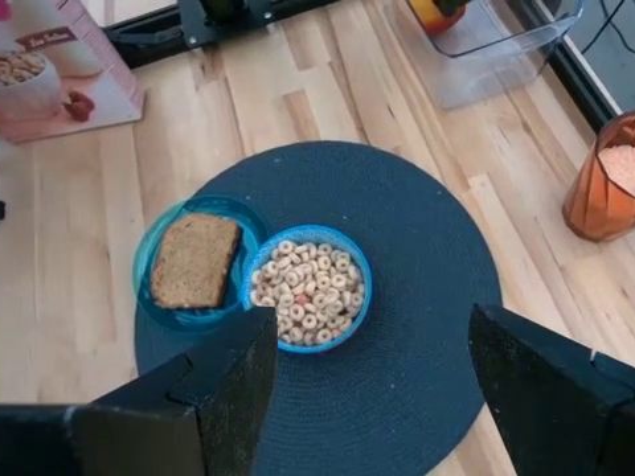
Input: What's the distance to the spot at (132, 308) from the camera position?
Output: 18.7 inches
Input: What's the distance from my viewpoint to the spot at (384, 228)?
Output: 18.3 inches
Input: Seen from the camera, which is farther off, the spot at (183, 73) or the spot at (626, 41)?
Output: the spot at (626, 41)
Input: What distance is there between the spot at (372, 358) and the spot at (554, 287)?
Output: 7.7 inches
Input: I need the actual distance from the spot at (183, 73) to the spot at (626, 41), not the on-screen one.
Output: 64.7 inches
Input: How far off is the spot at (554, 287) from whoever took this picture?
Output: 16.3 inches
